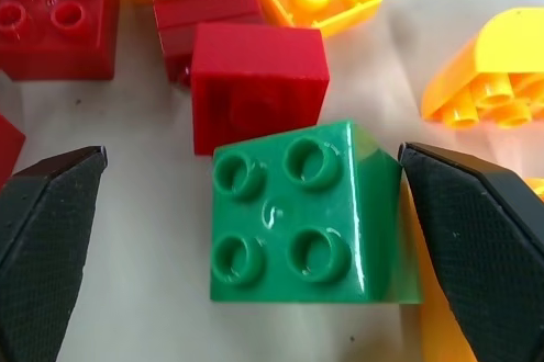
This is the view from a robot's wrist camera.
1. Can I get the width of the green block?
40 mm
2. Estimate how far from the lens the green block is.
83 mm
